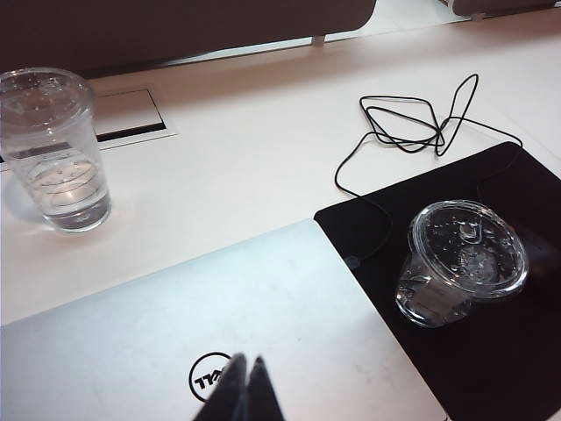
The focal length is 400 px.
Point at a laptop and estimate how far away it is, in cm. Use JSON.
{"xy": [202, 325], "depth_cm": 35.7}
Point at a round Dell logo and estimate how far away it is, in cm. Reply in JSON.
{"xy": [210, 379], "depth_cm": 32.9}
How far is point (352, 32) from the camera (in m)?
0.78
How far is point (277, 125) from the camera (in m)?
0.58
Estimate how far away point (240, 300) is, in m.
0.38
